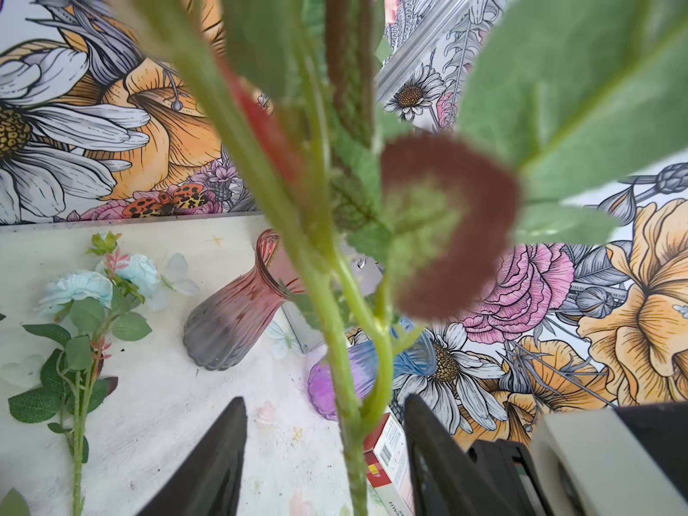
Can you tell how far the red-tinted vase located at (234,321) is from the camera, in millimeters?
roughly 379 millimeters

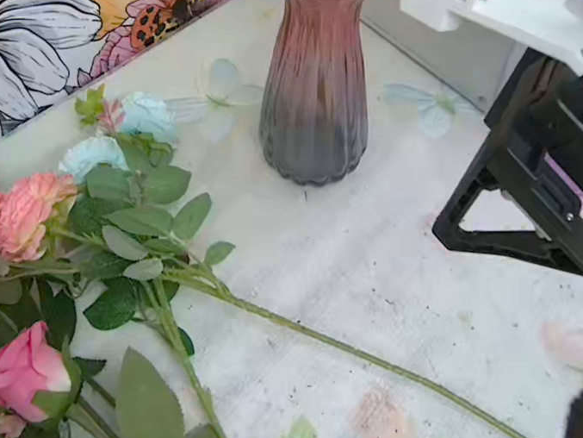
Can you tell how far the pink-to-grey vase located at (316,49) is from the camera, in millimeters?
roughly 434 millimeters

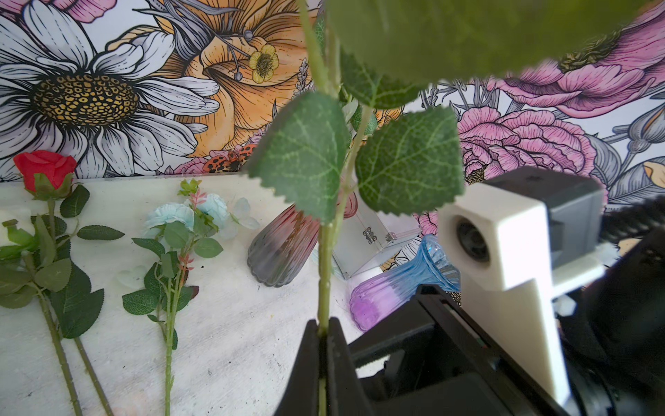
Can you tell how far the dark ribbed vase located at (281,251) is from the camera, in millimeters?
roughly 383 millimeters

